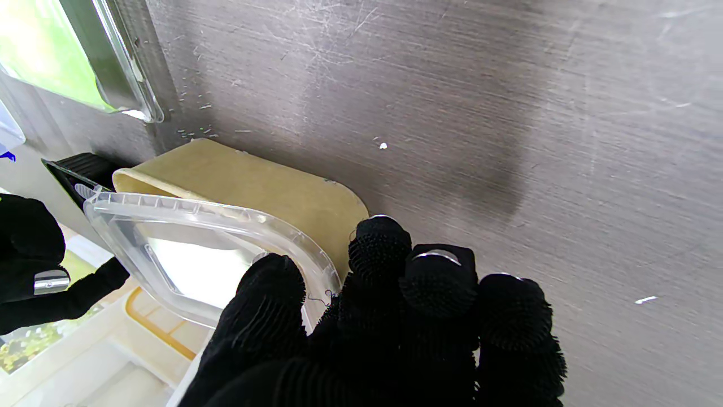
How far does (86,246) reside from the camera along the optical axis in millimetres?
544

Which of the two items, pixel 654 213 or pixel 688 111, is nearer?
pixel 688 111

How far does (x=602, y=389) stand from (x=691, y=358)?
0.06 meters

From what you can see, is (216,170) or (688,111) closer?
(688,111)

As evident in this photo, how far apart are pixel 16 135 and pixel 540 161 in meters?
0.56

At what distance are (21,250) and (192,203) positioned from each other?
0.479 ft

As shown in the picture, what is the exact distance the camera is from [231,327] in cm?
8.7

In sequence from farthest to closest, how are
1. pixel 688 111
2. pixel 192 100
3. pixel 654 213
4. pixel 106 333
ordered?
pixel 106 333
pixel 192 100
pixel 654 213
pixel 688 111

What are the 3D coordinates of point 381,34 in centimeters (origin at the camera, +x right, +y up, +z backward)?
(1.1, 7.1, -12.0)

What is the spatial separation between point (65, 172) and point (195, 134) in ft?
0.55

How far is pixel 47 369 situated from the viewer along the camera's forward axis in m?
0.40

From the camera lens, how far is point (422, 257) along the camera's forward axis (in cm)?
10.1

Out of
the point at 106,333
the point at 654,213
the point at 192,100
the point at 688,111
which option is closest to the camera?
the point at 688,111

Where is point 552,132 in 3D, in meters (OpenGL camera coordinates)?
(0.074, 0.031, -0.115)

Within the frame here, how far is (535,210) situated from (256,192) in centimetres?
13.5

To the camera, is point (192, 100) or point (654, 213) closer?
point (654, 213)

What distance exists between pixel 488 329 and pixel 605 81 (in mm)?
87

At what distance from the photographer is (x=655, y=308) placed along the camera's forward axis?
14.0cm

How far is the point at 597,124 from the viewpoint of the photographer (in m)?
0.11

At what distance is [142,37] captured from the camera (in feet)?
0.59

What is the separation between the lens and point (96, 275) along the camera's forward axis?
0.22 m

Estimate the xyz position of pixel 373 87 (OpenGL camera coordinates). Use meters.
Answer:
(0.009, 0.056, -0.135)

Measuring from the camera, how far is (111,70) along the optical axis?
0.19 m
